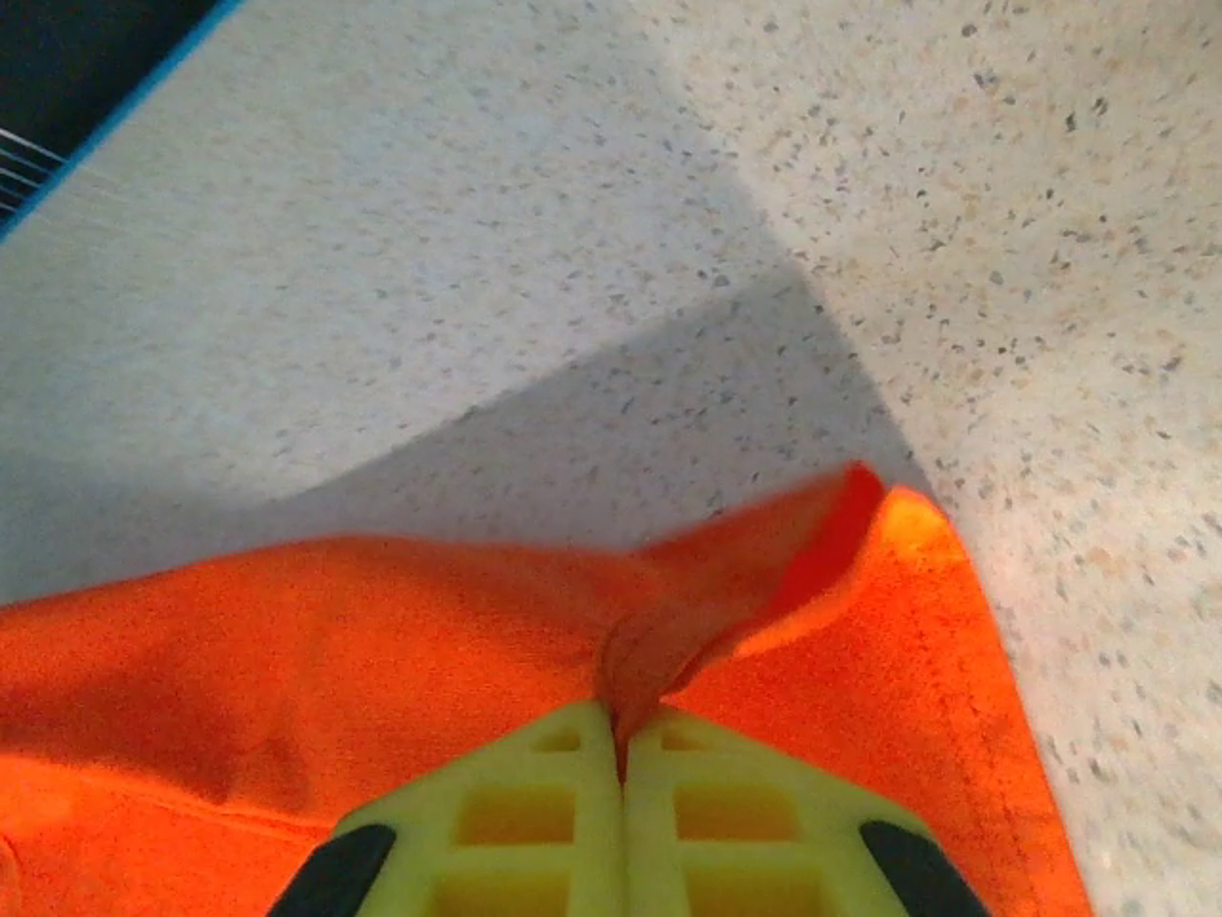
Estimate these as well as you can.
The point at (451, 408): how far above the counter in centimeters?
0.0 cm
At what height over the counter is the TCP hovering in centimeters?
11.2 cm
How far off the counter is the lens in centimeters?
19.6 cm
